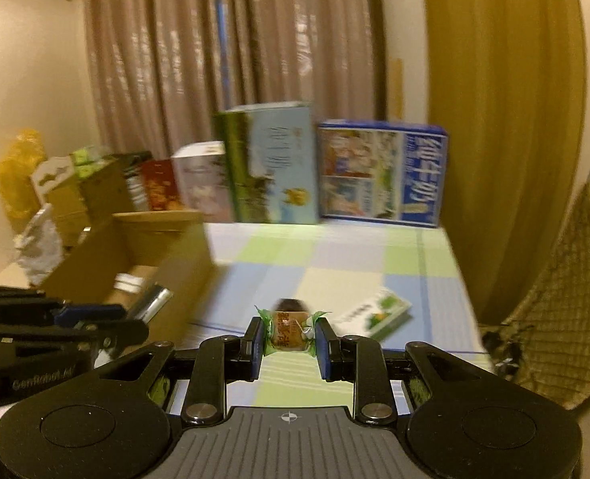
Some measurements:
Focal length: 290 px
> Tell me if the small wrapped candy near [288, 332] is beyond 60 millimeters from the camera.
yes
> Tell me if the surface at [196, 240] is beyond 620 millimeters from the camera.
no
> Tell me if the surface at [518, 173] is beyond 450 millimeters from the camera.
yes
